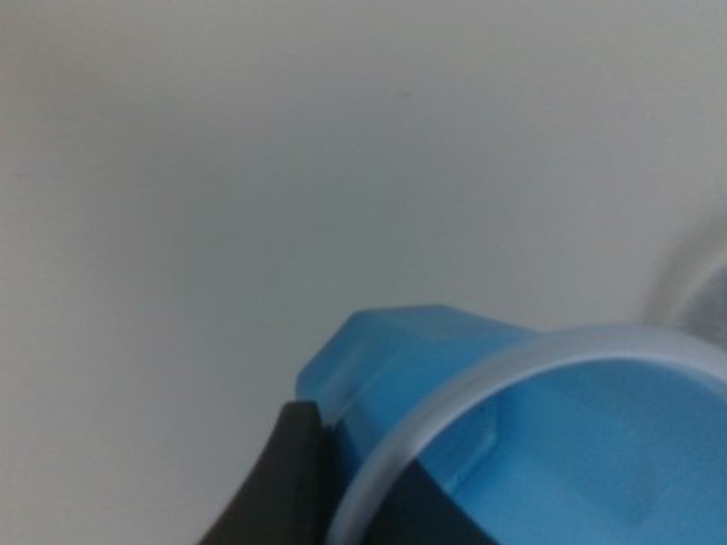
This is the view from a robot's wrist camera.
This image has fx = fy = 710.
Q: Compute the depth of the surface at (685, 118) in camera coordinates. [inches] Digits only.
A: 9.6
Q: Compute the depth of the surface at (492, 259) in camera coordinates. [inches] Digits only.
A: 9.2
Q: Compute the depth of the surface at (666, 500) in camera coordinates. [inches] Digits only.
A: 6.4
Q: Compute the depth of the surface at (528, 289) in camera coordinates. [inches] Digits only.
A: 9.3
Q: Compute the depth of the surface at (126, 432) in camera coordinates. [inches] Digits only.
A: 8.4
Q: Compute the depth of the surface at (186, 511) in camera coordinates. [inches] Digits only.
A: 8.6
